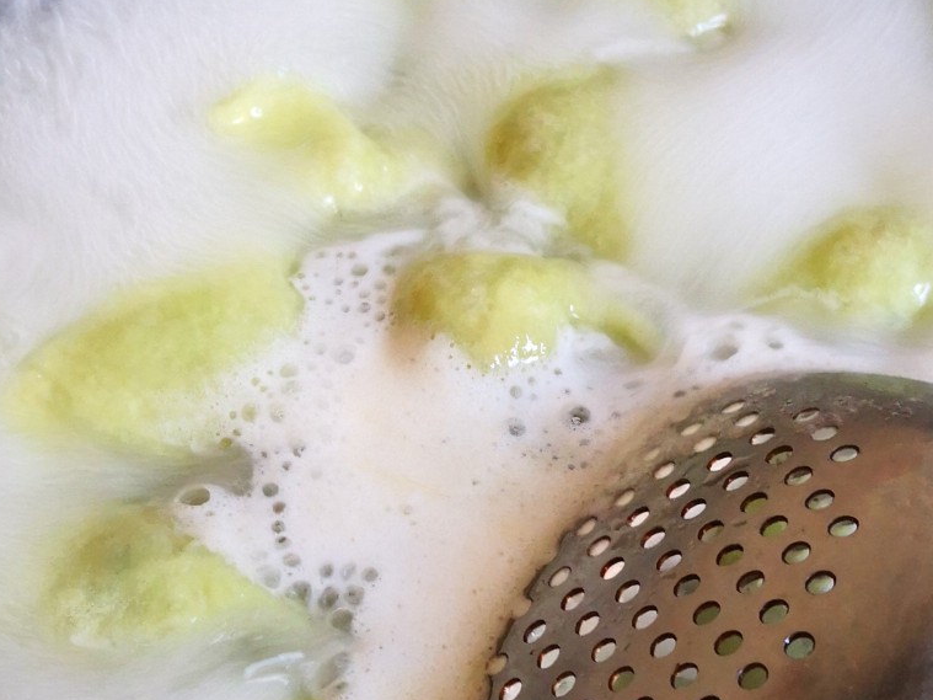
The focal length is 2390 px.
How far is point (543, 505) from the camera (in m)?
0.46
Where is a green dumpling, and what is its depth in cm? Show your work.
Position in the image: (153, 358)
Edge pixels: (9, 422), (294, 290)
Size in pixels = sqrt((294 - 9)**2 + (422 - 290)**2) = 314 px
Real size ~ 6.2 cm
Depth = focal length * real size / size in pixels = 2390 * 6.2 / 314 = 47.2 cm
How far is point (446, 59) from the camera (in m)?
0.53
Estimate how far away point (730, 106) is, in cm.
51.9
